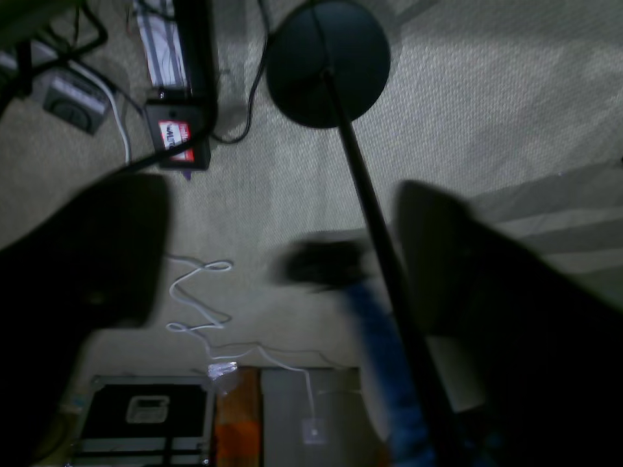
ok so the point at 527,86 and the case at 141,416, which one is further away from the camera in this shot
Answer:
That's the case at 141,416.
